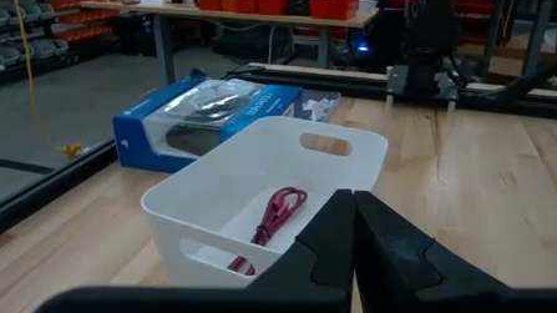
* **the tray @ column 232, row 196–the spot at pixel column 548, row 72 distance:** 58.1cm
* **viewer distance to the spot at pixel column 202, row 89:** 57.6cm
* **viewer distance to the tray @ column 232, row 196:** 39.7cm
* **the spot at pixel column 514, row 31 vs the spot at pixel column 61, row 24 nearer:** The spot at pixel column 514, row 31
* **the spot at pixel column 551, row 279 depth (from camera):** 31.7cm
* **sensor-to-spot at pixel column 455, row 90 distance:** 69.4cm
